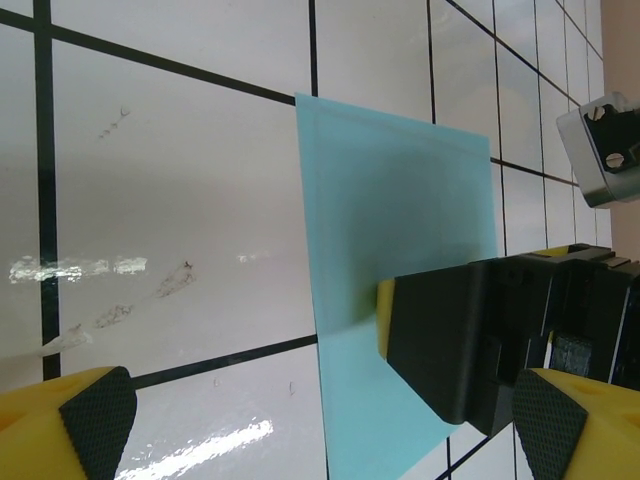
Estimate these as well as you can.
Query: Which is farther out, pixel x=130, y=327 or pixel x=17, y=449?
Result: pixel x=130, y=327
Query: Camera-to-pixel x=382, y=242 range (inches)? Number only.
Result: 8.0
Query: pixel x=261, y=360 further from lens than pixel x=19, y=113
Reply YES or NO.
Result: YES
Query: Pixel x=107, y=74 is how far from the camera (inches)? Number only.
Result: 4.6
Query: Pixel x=192, y=327 is how far from the camera (inches)? Number only.
Result: 5.2
Query: distance pixel x=192, y=327 and pixel x=17, y=449
In inches, please. Number only.
Result: 2.8
